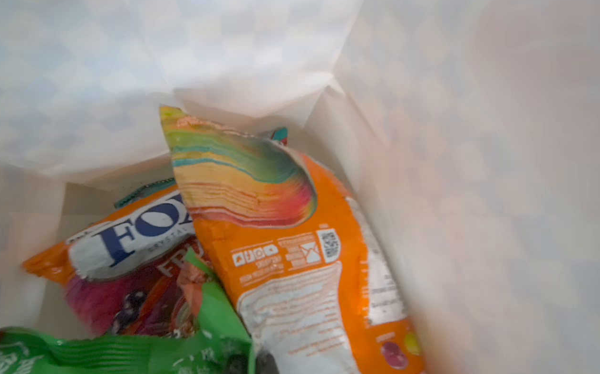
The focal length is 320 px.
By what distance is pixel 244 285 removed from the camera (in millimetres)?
98

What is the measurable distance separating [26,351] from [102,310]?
0.241ft

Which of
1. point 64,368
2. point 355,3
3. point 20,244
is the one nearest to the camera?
point 64,368

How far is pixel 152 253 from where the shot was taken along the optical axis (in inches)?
5.85

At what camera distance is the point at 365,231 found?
134 mm

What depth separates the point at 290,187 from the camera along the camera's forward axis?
0.395 ft

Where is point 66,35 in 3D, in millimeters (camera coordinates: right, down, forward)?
(-59, -36, 73)

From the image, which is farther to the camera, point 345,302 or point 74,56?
point 345,302

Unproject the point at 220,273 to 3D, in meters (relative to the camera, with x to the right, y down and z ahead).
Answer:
(-0.026, 0.026, 0.099)

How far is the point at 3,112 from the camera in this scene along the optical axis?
0.087 m

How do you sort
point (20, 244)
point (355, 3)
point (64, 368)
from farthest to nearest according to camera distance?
1. point (20, 244)
2. point (355, 3)
3. point (64, 368)

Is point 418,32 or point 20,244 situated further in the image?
point 20,244

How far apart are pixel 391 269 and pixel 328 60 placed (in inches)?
3.76

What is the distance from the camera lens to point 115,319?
0.140 meters

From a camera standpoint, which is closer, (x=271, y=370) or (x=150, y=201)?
(x=271, y=370)

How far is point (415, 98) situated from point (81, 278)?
160 millimetres

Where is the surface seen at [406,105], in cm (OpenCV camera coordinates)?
(3.3, -2.4, 10.9)

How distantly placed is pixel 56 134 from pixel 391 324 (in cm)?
14.6

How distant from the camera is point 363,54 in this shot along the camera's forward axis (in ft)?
0.383

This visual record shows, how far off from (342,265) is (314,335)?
2.6 cm

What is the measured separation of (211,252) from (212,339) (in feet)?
0.086

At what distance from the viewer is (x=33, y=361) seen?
0.072 metres

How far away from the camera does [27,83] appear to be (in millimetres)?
81
